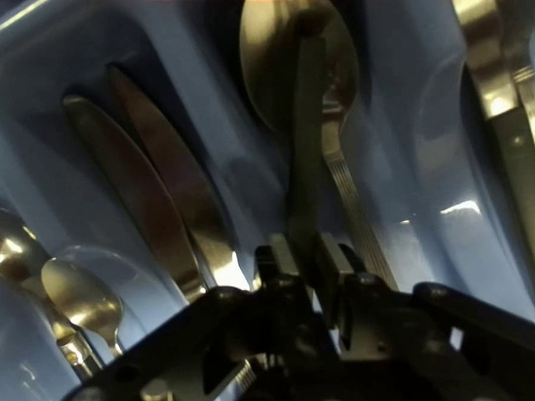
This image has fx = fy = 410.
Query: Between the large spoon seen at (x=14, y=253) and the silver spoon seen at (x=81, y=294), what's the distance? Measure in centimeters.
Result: 3.4 centimetres
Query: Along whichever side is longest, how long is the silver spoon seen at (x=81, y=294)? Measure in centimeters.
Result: 4.5 centimetres
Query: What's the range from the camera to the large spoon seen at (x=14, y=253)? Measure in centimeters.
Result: 18.3 centimetres
